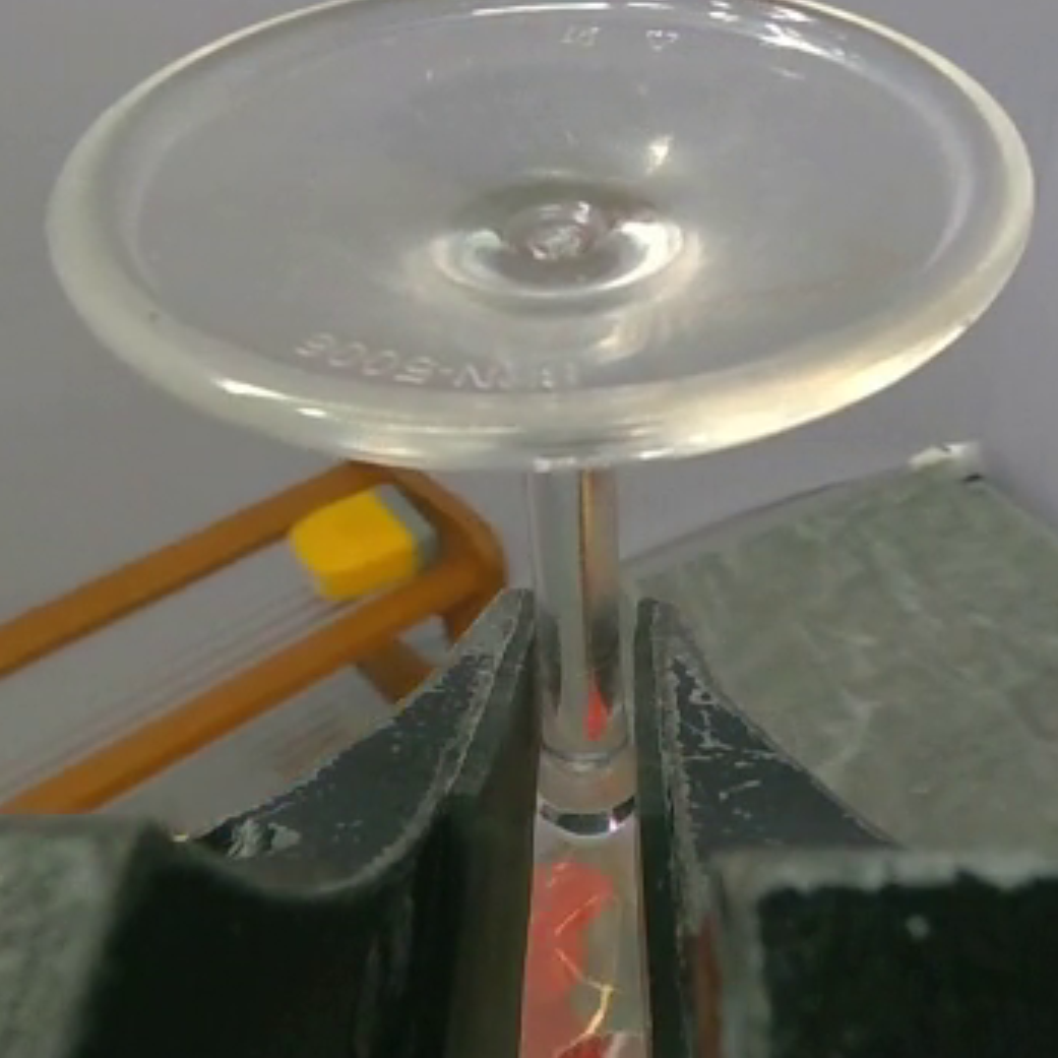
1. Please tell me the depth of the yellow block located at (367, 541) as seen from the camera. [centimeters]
49.8
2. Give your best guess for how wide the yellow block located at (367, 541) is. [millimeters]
51
